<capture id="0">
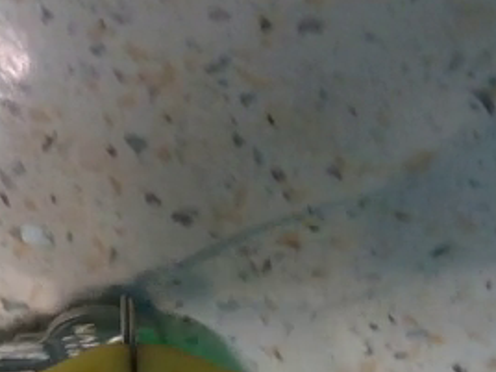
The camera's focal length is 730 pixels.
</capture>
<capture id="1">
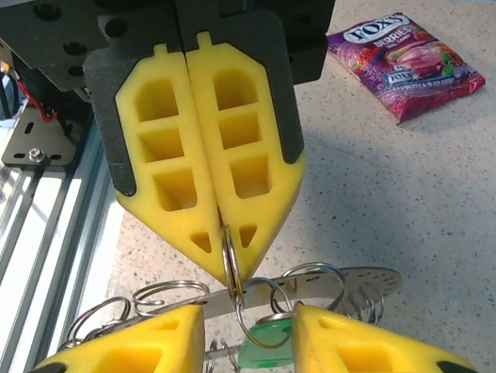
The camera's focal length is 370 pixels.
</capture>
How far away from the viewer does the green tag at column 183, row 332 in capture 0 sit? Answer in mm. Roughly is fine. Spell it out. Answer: One hundred eight millimetres.
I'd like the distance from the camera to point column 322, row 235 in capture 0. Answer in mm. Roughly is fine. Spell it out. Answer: One hundred millimetres.
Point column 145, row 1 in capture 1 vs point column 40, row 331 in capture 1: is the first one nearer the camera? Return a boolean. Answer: True
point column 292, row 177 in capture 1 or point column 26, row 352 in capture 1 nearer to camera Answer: Point column 292, row 177 in capture 1.
